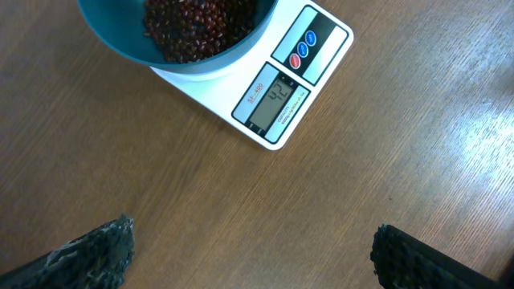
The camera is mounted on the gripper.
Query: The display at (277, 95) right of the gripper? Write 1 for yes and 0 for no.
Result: 1
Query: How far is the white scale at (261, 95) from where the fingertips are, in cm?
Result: roughly 19.3 cm
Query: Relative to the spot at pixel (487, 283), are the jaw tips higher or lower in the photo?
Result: higher
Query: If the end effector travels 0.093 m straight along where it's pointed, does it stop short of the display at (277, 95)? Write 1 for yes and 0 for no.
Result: 1
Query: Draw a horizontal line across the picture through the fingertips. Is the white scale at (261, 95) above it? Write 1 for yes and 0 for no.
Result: 1
